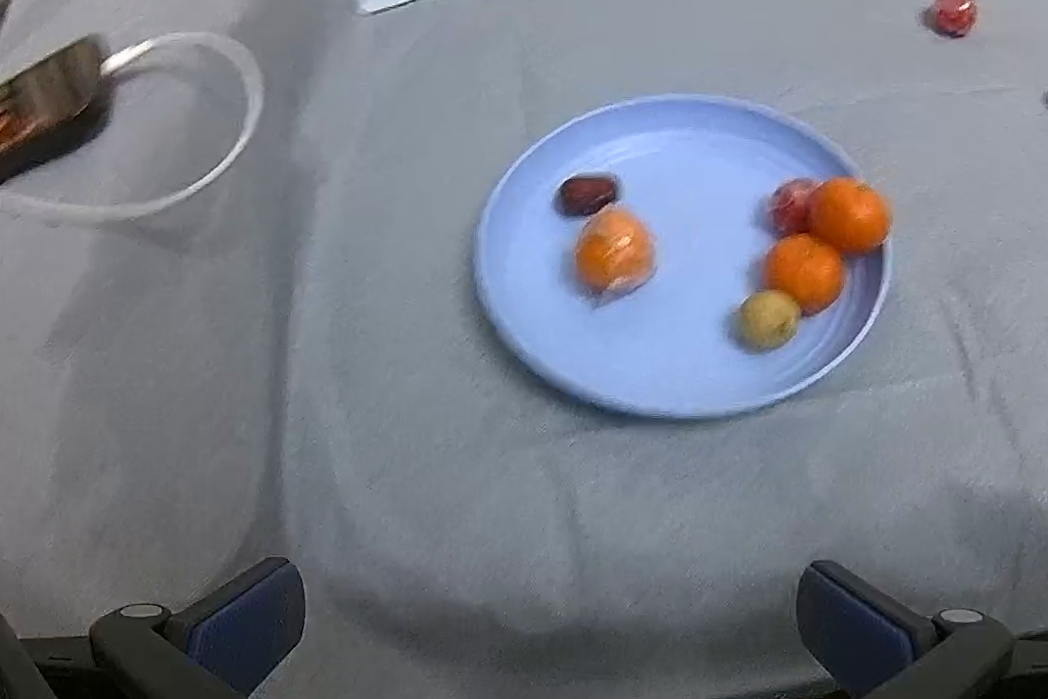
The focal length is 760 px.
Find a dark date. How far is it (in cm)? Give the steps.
Pixel: (586, 194)
Edge pixels: (555, 197), (618, 193)
Apparent span = √((618 - 555)² + (197 - 193)²) = 63 px
Physical span ≈ 3.3 cm
Distance from the camera = focal length · physical span / apparent span = 760 · 3.3 / 63 = 39.8 cm
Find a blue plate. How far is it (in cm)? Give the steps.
Pixel: (651, 366)
Edge pixels: (473, 258), (892, 258)
Apparent span = 892 - 473 = 419 px
Physical span ≈ 20.0 cm
Distance from the camera = focal length · physical span / apparent span = 760 · 20.0 / 419 = 36.3 cm
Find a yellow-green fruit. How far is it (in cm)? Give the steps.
Pixel: (768, 320)
Edge pixels: (743, 344), (790, 297)
Apparent span = √((790 - 743)² + (344 - 297)²) = 66 px
Physical span ≈ 3.0 cm
Distance from the camera = focal length · physical span / apparent span = 760 · 3.0 / 66 = 34.5 cm
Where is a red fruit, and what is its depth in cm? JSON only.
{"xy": [954, 13], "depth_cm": 41.8}
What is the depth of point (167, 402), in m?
0.273
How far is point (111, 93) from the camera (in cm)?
28.7
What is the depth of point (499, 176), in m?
0.424
